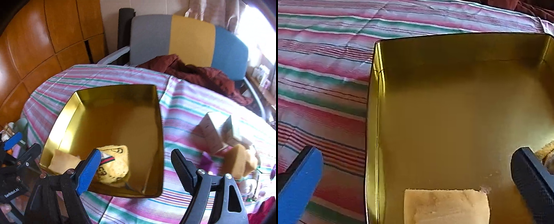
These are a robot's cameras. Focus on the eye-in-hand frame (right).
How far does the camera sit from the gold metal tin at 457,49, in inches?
13.9 in
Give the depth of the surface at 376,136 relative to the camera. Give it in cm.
26.3 cm
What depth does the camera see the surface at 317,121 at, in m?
0.300 m
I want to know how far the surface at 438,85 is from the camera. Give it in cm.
33.9 cm
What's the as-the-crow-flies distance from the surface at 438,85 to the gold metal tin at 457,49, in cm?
6.4 cm
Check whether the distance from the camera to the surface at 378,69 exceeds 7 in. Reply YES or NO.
YES
